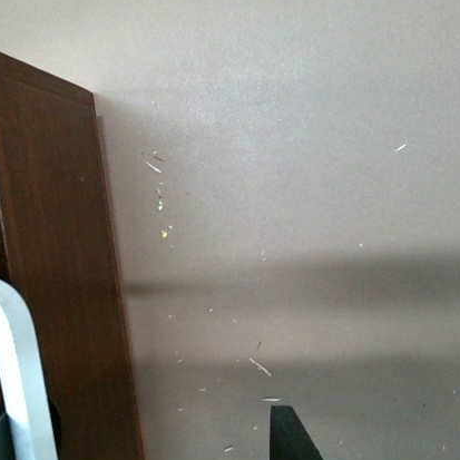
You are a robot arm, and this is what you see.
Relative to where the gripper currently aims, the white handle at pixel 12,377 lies 3.9 cm to the left and 2.7 cm up.
